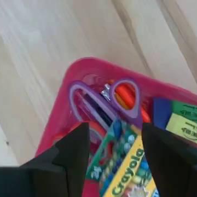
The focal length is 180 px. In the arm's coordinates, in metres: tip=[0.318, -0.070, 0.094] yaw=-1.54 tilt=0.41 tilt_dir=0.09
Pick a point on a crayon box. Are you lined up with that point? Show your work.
Crayon box: pixel (124, 163)
Spot straight below the gripper: (112, 123)
Gap right in the picture ≈ 0.009 m
Gap up in the picture ≈ -0.034 m
Picture right, in the arm's axes = (cos(yaw), sin(yaw)) = (cos(-1.54), sin(-1.54)) = (0.031, -1.000)
Picture up, in the arm's axes = (-sin(yaw), cos(yaw)) = (1.000, 0.031)
Move = gap right × picture right + gap up × picture up = 0.009 × (0.031, -1.000) + (-0.034) × (1.000, 0.031) = (-0.034, -0.010) m
Target = tip + move = (0.318, -0.070) + (-0.034, -0.010) = (0.284, -0.080) m
Length of the move = √((-0.034)² + (-0.010)²) = 0.035 m
Lined up (within 0.02 m)? 0.035 ≥ 0.02, so no
